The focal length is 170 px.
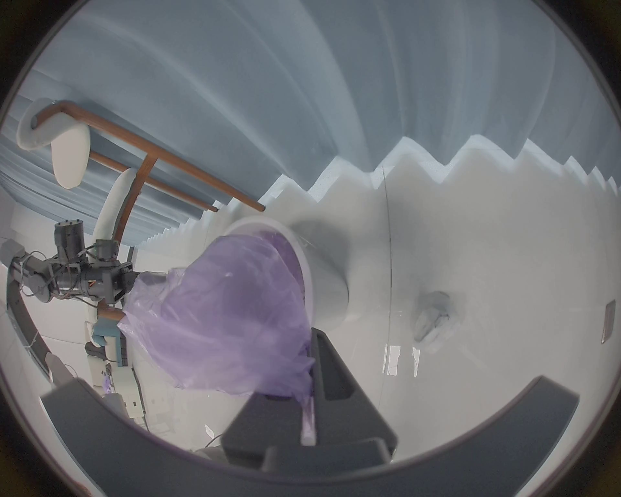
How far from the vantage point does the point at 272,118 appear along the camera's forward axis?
26.7cm

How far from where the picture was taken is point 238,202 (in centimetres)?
67.2

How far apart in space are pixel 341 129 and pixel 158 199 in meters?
0.78

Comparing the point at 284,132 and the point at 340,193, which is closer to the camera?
the point at 284,132

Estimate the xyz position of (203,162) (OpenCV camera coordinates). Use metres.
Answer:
(-0.274, -0.225, 0.364)

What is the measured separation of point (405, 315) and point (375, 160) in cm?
34.5

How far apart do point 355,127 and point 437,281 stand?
338mm

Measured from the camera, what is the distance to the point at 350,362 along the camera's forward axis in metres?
0.33

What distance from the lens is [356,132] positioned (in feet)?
0.91

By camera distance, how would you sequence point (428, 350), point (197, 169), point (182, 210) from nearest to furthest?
point (428, 350), point (197, 169), point (182, 210)

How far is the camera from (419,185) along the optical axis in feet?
1.11

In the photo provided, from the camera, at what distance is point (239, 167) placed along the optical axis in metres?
0.44

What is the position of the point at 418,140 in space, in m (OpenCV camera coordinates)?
(0.270, -0.266, 0.323)

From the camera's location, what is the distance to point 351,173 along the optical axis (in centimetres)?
43.4

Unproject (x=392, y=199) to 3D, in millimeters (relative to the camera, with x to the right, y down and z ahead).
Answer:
(199, -119, 367)

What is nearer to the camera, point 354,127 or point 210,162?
point 354,127

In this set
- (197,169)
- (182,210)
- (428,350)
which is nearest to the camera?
(428,350)

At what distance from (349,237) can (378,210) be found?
9.5 cm

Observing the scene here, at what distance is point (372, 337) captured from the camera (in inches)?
12.66

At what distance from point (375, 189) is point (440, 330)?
33.9cm

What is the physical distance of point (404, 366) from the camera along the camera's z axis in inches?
10.68

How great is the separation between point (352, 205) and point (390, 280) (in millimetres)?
206
